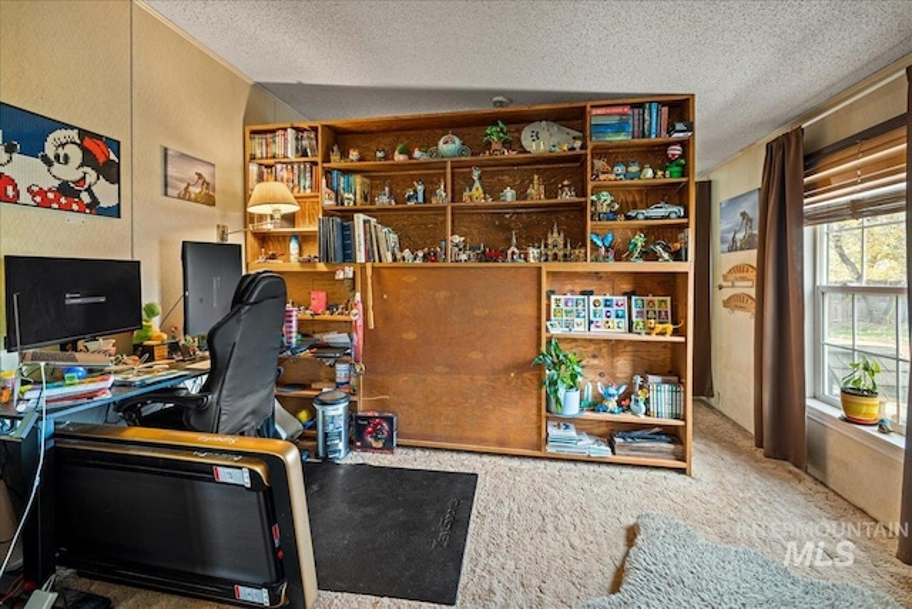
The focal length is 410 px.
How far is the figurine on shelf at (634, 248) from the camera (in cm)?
286.3
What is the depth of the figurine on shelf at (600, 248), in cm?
289.6
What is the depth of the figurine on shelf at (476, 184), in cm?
305.9
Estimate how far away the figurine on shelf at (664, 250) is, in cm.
284.0
